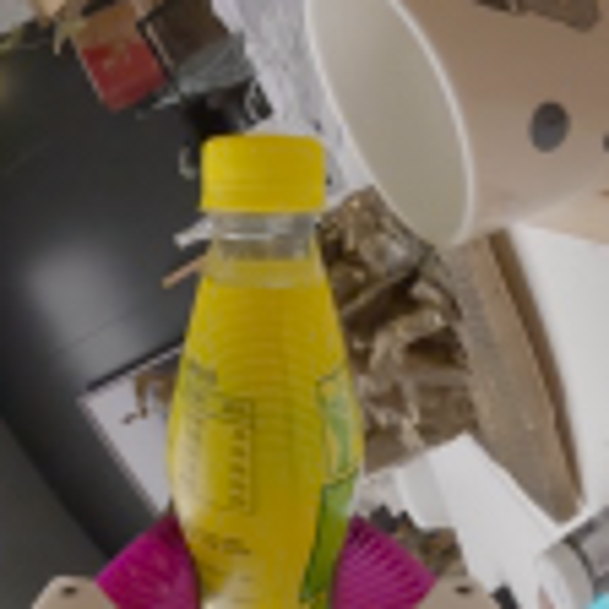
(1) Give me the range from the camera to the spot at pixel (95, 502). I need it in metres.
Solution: 2.554 metres
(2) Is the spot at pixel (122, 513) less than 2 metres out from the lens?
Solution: no
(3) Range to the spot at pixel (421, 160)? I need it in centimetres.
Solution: 15.1 centimetres
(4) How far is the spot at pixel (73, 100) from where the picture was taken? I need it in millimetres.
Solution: 2088 millimetres
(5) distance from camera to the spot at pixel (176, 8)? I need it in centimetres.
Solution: 146.6 centimetres
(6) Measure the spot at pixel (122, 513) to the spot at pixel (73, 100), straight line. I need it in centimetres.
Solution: 242.1 centimetres
